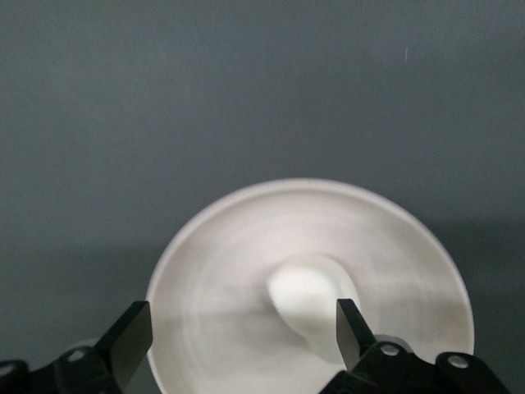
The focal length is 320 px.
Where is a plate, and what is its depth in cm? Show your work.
Pixel: (213, 246)
Edge pixels: (147, 291), (462, 281)
Apparent size = √((462 - 147)² + (291 - 281)²) = 315 px
Physical size ≈ 19.4 cm
Distance from the camera = focal length × physical size / apparent size = 320 × 19.4 / 315 = 19.7 cm
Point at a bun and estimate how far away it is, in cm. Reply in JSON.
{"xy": [309, 298], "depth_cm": 21.3}
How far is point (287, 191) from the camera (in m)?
0.194
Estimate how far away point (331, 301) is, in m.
0.210
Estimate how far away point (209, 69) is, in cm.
20.0
